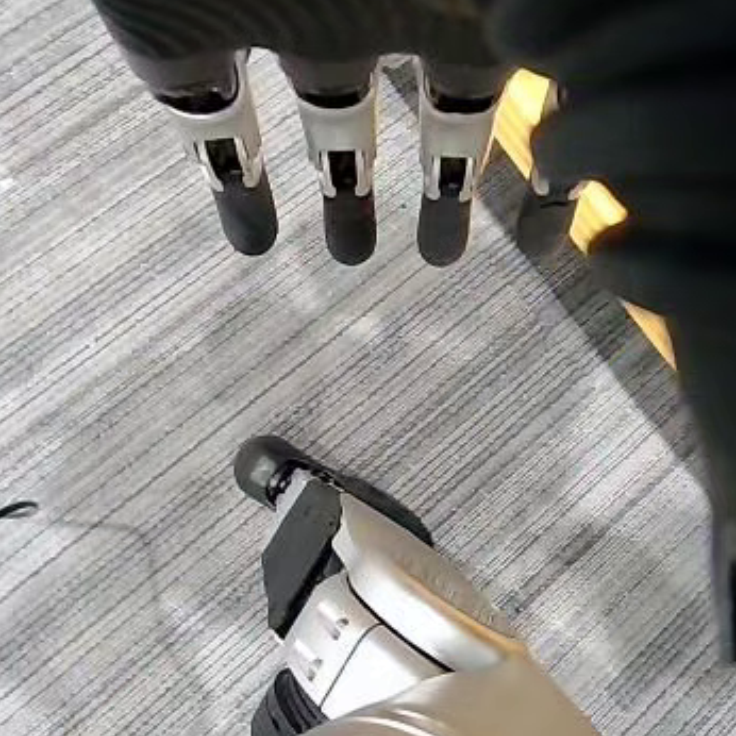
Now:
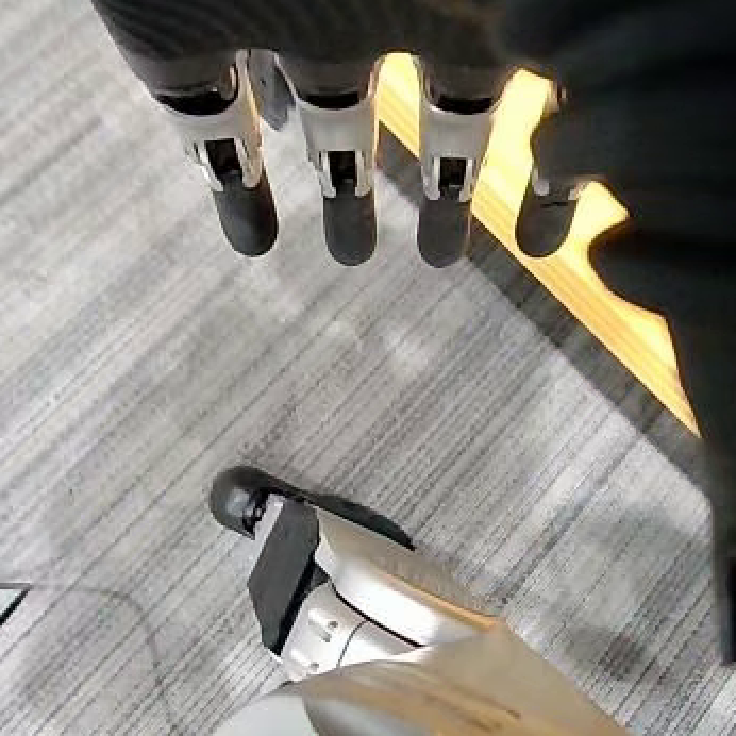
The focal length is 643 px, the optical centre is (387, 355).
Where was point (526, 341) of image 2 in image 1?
[574, 349]
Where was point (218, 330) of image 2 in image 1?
[264, 296]
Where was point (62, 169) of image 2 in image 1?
[132, 113]
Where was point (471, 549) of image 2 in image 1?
[489, 554]
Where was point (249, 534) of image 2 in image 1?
[270, 505]
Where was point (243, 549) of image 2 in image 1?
[261, 520]
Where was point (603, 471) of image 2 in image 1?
[635, 492]
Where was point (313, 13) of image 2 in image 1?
on the gripper
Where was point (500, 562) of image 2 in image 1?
[517, 572]
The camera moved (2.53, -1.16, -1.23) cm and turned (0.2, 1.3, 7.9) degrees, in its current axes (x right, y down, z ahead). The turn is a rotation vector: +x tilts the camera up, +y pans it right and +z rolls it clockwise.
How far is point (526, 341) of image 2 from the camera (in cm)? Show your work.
Match in image 1: (574, 349)
Lens distortion: small
With the camera's turn undone = (574, 349) rotated by (-0.2, -1.3, -7.9) degrees = (556, 327)
Disparity in x = 556 - 526 = 30 px
Pixels from centre = 556 - 387 = 169 px
Depth = (focal length * move right - pixels from centre * move ahead) / disparity = (643 * 2.53 - 169 * (-1.23)) / 30 = (1626.79 - (-207.87)) / 30 = 1834.66 / 30 = 61.2 cm
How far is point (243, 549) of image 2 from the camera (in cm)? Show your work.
Match in image 1: (261, 520)
Lens distortion: small
With the camera's turn undone = (261, 520) rotated by (-0.2, -1.3, -7.9) degrees = (270, 540)
Disparity in x = 270 - 243 = 27 px
Pixels from centre = 270 - 387 = -117 px
Depth = (focal length * move right - pixels from centre * move ahead) / disparity = (643 * 2.53 - (-117) * (-1.23)) / 27 = (1626.79 - 143.91) / 27 = 1482.88 / 27 = 54.9 cm
